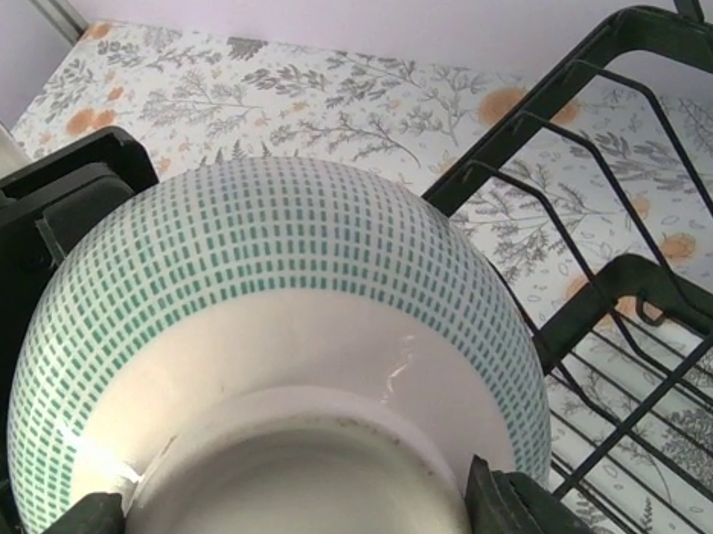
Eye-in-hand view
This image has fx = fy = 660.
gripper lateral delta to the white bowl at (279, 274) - left: 0.2 cm
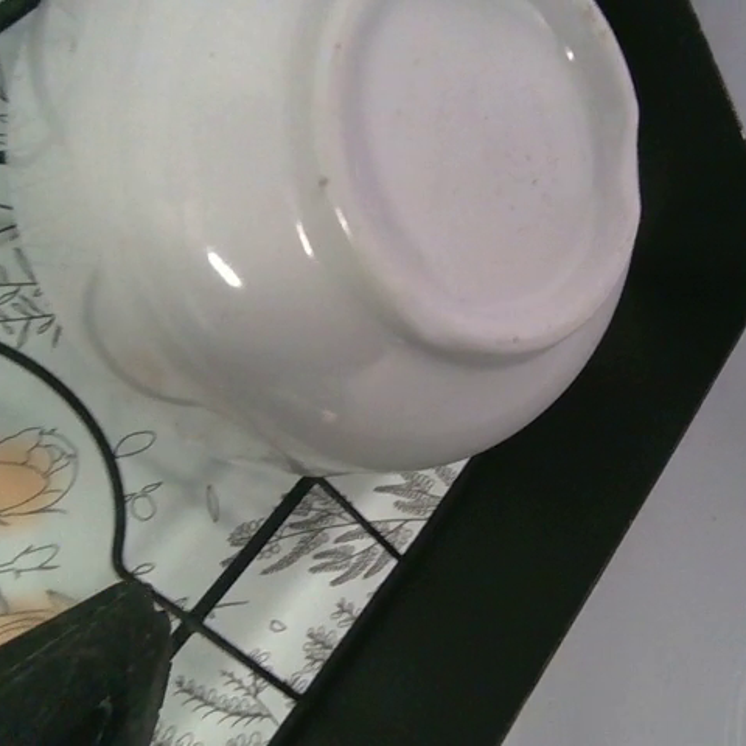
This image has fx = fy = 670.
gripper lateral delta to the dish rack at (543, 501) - right: 1.2 cm
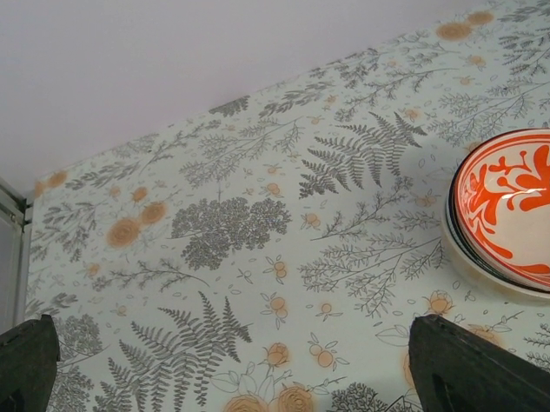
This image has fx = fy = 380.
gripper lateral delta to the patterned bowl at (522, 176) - right: 21.9 cm
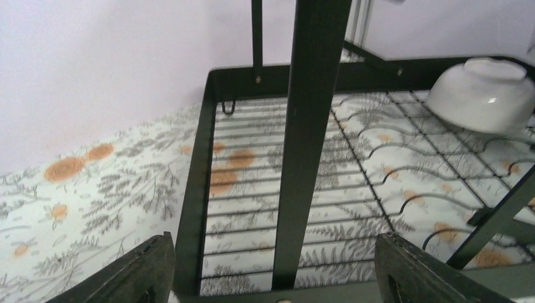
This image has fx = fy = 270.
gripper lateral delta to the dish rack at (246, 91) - left: 3.5 cm
